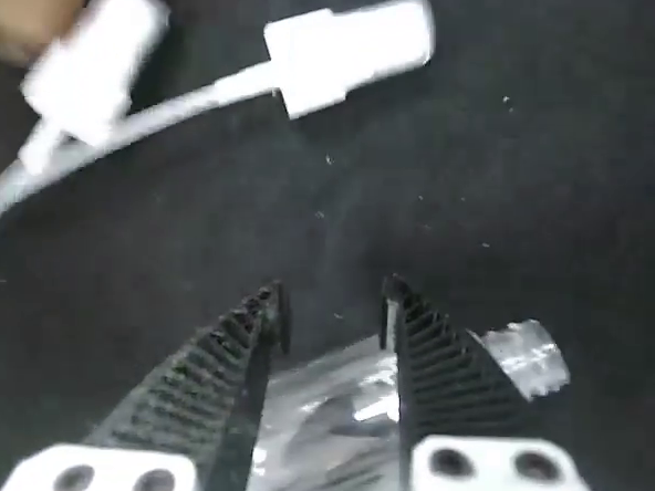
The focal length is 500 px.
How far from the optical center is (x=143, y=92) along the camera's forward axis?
0.488 feet

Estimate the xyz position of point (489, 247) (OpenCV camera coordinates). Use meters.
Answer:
(0.049, 0.000, 0.150)

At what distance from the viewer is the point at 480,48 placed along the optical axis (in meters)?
0.14

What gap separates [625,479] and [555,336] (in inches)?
2.09

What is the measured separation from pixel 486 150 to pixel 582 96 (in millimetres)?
30

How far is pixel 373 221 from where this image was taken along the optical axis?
0.15m

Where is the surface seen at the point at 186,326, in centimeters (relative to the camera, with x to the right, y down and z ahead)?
(-4.5, 2.6, 15.9)

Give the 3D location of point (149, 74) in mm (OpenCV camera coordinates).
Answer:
(-52, -51, 148)

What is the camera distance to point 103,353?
0.16 metres

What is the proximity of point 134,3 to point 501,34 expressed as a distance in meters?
0.10

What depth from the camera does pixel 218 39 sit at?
145mm

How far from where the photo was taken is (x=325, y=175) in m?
0.15

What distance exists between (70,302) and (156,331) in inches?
1.13

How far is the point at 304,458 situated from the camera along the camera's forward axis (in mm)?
160

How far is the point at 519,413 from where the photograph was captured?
89mm

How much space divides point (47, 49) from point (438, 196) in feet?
0.39

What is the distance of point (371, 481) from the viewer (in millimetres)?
160
